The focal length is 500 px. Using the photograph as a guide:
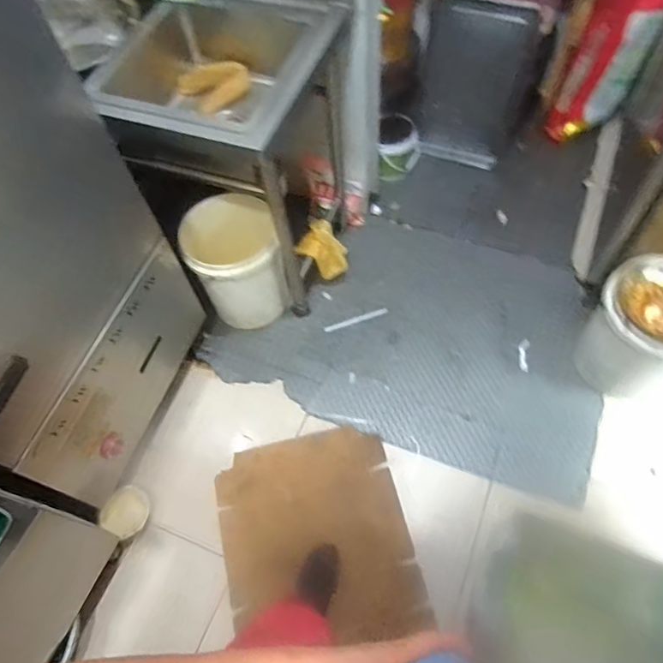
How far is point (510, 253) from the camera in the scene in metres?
1.846

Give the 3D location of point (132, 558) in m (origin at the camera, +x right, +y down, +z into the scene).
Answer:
(-0.543, 0.627, 1.347)

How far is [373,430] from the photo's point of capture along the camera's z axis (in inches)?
58.90

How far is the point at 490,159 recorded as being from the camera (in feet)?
6.315

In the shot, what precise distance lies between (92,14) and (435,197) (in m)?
1.257

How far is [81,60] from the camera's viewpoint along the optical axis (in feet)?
4.448

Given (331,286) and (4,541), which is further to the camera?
(331,286)

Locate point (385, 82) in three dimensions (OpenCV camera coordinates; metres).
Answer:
(0.234, -1.064, 2.186)

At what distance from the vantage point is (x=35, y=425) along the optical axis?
103.8cm

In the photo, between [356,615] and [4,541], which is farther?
[356,615]

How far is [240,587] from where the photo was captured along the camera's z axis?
1344 mm

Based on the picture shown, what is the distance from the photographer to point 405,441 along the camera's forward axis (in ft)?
4.884

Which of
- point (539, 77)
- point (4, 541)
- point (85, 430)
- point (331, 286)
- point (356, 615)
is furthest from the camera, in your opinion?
point (539, 77)

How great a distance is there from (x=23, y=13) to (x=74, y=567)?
3.583ft

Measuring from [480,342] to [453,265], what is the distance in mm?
331

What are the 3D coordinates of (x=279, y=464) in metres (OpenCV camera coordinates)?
(-0.155, 0.408, 1.494)

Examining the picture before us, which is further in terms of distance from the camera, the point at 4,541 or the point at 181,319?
the point at 181,319

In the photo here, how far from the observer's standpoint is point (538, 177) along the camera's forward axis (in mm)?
2169

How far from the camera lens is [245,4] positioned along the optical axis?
138.9cm

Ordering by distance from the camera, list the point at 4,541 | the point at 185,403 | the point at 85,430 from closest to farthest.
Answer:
the point at 4,541 < the point at 85,430 < the point at 185,403

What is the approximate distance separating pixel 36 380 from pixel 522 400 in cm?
132.2

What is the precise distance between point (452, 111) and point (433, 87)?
0.120 metres

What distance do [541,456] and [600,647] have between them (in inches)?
23.45
